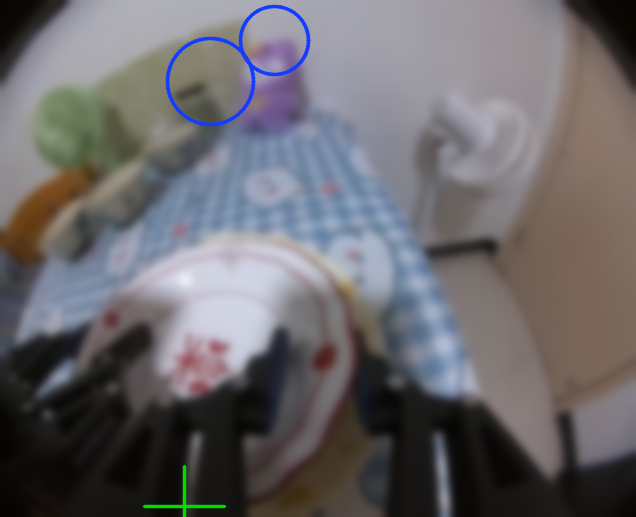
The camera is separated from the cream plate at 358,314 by 14 cm.
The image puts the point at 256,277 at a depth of 16 cm.
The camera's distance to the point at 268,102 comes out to 39 cm.
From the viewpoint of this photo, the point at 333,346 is 10 cm away.
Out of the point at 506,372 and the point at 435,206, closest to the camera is the point at 435,206.
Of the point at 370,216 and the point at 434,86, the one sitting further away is the point at 434,86.
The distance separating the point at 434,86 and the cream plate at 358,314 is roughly 70 cm.
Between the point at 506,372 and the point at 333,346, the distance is 110 cm.
